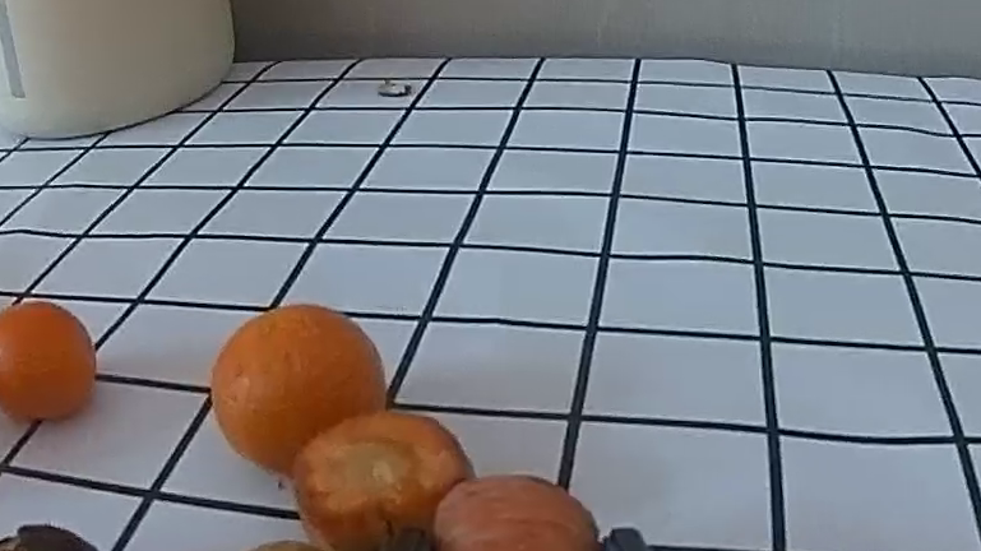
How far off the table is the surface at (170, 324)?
0.0 inches.
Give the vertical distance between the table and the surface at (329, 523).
0.7 inches.
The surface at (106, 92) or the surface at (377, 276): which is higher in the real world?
The surface at (106, 92).
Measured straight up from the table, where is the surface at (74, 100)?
0.8 inches.
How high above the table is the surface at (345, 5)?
0.9 inches.
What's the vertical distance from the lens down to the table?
5.8 inches.
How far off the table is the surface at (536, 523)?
1.8 inches.
